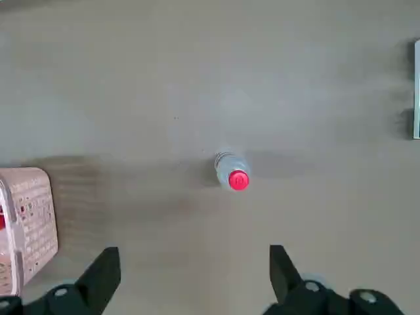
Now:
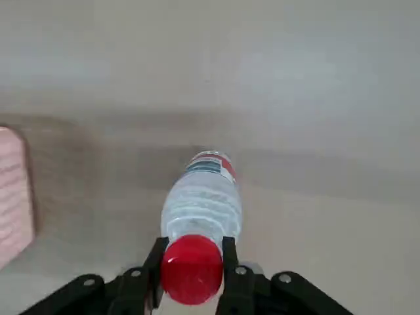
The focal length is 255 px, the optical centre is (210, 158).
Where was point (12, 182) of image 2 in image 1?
[44, 204]
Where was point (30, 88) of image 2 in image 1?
[51, 139]
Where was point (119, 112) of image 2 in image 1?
[115, 146]
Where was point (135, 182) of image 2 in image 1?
[131, 193]
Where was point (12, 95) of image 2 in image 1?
[37, 145]
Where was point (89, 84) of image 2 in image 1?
[93, 131]
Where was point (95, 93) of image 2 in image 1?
[97, 136]
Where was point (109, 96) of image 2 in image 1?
[107, 137]
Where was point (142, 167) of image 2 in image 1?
[135, 182]
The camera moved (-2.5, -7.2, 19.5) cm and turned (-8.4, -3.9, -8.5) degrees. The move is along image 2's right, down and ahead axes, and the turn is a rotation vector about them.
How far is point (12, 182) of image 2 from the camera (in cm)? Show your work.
Same point in image 1: (44, 204)
Lens distortion: small
With the camera's turn undone = (44, 204) rotated by (8.4, 3.9, 8.5) degrees = (67, 143)
Disparity in x = 67 - 12 = 55 px
Pixels from centre = 67 - 210 = -143 px
Depth = (focal length * move right - pixels from centre * move ahead) / disparity = (255 * (-2.5) - (-143) * 19.5) / 55 = (-637.5 - (-2788.5)) / 55 = 2151 / 55 = 39.1 cm
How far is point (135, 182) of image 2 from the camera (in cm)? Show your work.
Same point in image 1: (131, 193)
Lens distortion: small
With the camera's turn undone = (131, 193) rotated by (8.4, 3.9, 8.5) degrees = (149, 145)
Disparity in y = 145 - 182 = -37 px
Pixels from centre = 145 - 158 = -13 px
Depth = (focal length * move down - pixels from centre * move ahead) / disparity = (255 * (-7.2) - (-13) * 19.5) / (-37) = (-1836 - (-253.5)) / (-37) = -1582.5 / (-37) = 42.8 cm
